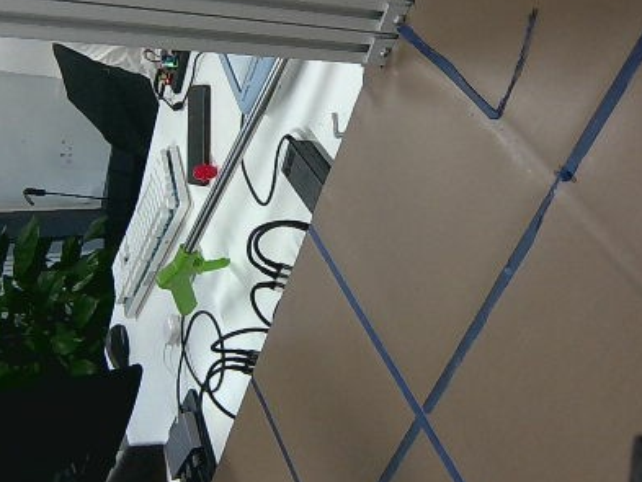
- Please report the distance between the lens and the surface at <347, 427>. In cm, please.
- 74.3cm
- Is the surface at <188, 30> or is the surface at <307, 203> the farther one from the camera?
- the surface at <307, 203>
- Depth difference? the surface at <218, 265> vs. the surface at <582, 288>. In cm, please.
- 66.9cm
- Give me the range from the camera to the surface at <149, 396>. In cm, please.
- 153.9cm
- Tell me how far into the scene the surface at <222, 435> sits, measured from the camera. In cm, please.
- 120.8cm
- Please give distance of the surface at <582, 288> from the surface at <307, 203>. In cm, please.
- 44.0cm
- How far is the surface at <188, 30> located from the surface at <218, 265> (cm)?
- 64.4cm
